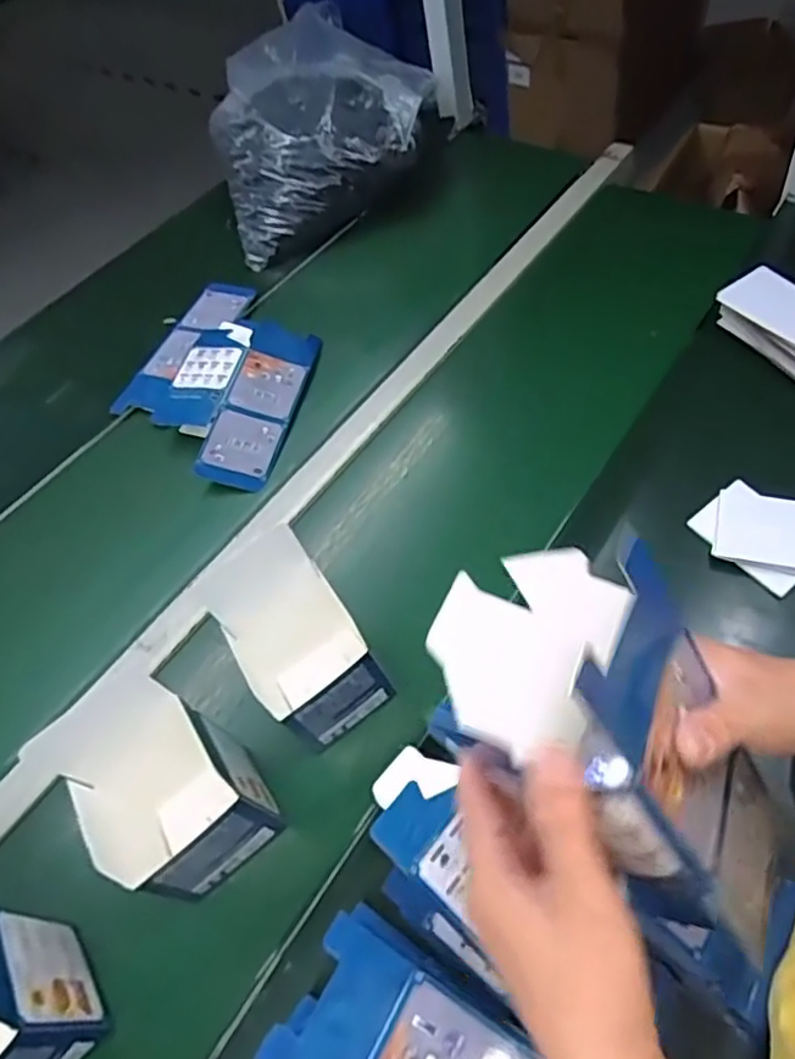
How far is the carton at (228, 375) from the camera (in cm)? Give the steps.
Edge pixels: (315, 336), (212, 483)
True size ≈ 22.4 cm
Size in pixels = √((315 - 212)² + (483 - 336)²) = 179 px
Focal length ≈ 680 px
Depth = focal length × true size / size in pixels = 680 × 22.4 / 179 = 85.1 cm
